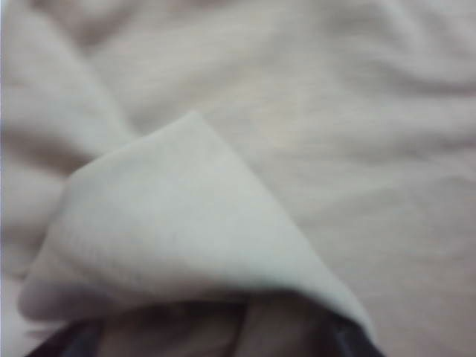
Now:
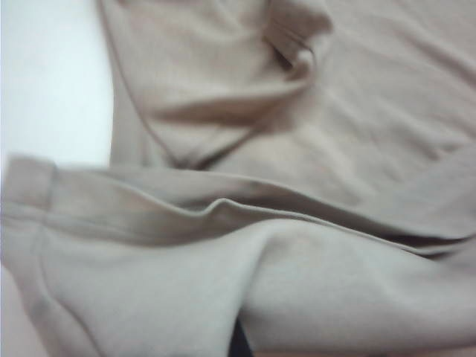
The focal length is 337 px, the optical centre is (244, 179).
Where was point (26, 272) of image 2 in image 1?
out of view
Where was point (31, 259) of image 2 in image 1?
out of view
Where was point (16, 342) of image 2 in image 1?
out of view
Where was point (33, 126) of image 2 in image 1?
out of view
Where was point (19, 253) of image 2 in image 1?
out of view
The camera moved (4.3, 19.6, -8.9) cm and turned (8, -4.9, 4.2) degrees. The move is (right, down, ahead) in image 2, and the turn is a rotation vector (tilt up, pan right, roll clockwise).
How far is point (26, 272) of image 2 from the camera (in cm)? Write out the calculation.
In image 1: out of view, so can't triangulate
Depth ≈ 15.8 cm
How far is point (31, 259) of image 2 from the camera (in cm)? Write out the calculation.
In image 1: out of view, so can't triangulate
Depth ≈ 15.9 cm
